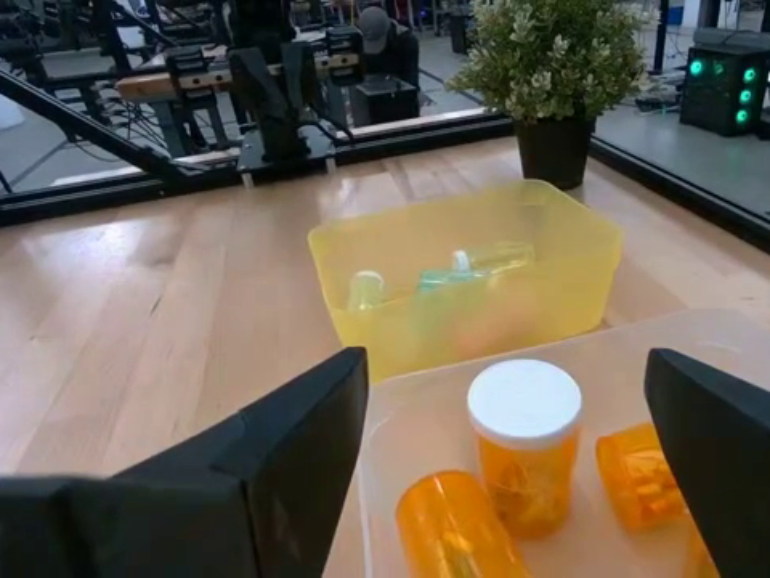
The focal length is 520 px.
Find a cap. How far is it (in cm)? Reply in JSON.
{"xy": [374, 31], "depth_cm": 54.2}
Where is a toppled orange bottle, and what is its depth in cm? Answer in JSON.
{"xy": [642, 490], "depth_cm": 21.9}
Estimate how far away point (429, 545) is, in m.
0.195
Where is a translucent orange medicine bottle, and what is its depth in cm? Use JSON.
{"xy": [525, 400], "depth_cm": 21.0}
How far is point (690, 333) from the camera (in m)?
0.339
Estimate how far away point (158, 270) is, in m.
0.481
